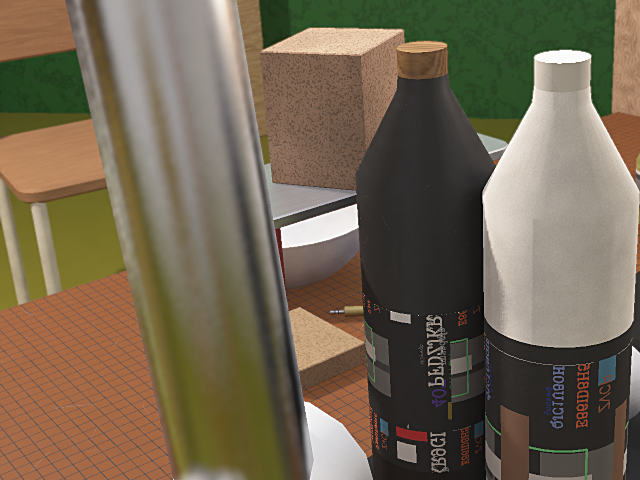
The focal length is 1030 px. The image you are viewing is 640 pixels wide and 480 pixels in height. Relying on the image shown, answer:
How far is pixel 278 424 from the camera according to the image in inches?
19.83

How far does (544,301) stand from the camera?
1.885ft

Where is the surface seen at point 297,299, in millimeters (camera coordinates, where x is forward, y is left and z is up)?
(1022, 22, -59)

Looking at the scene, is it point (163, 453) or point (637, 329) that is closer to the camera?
point (163, 453)

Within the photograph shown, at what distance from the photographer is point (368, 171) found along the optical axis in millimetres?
624

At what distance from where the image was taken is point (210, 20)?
437mm

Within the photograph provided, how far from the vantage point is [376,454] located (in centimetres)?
70.3

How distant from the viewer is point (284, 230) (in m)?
1.142

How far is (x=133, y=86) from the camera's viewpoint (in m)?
0.435

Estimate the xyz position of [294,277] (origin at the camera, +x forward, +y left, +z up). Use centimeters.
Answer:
(99.8, 2.5, -3.6)

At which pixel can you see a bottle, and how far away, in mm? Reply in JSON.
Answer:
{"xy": [559, 288], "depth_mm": 569}

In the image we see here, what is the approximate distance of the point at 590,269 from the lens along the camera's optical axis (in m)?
0.564

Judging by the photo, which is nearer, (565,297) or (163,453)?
(565,297)

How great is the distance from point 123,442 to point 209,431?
33.6 cm

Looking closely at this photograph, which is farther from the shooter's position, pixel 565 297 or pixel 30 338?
pixel 30 338

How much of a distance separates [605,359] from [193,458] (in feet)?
0.801

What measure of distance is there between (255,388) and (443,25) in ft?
10.792

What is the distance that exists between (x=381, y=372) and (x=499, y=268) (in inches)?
4.79
